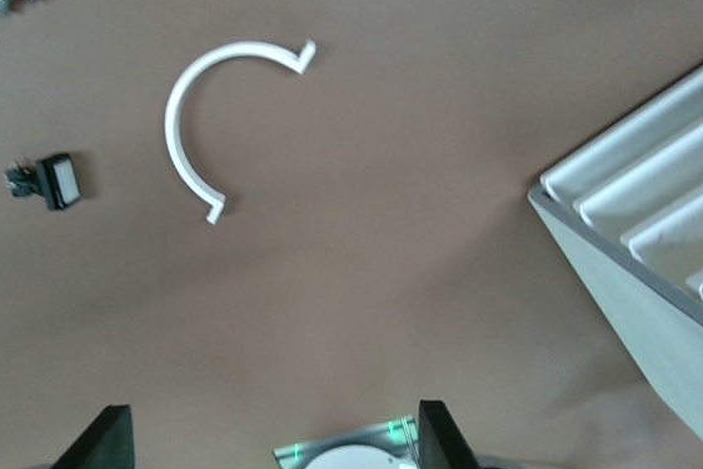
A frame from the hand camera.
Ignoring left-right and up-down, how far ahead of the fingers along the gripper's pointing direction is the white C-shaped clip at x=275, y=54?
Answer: 288 millimeters
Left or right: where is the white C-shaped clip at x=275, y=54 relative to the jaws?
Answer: left
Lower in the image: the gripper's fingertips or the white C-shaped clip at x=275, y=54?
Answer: the gripper's fingertips
